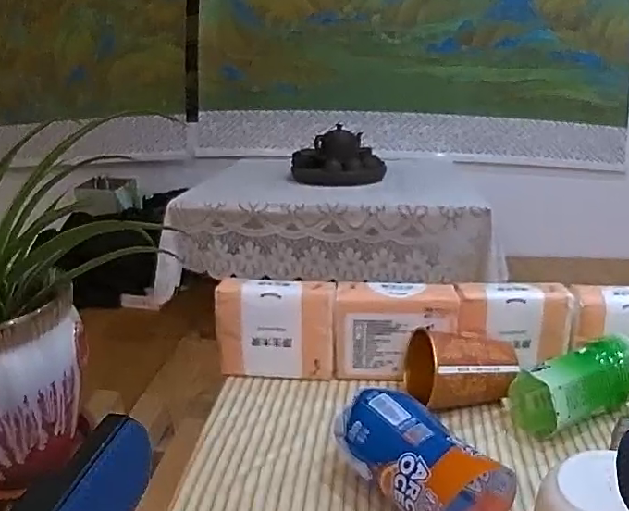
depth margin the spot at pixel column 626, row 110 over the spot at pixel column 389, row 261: 0.5 m
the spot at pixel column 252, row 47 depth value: 1.8 m
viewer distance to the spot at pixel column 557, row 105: 1.7 m
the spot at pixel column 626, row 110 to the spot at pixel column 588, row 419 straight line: 1.6 m
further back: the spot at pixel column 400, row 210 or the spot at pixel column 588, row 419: The spot at pixel column 400, row 210
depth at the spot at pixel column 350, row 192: 1.3 m
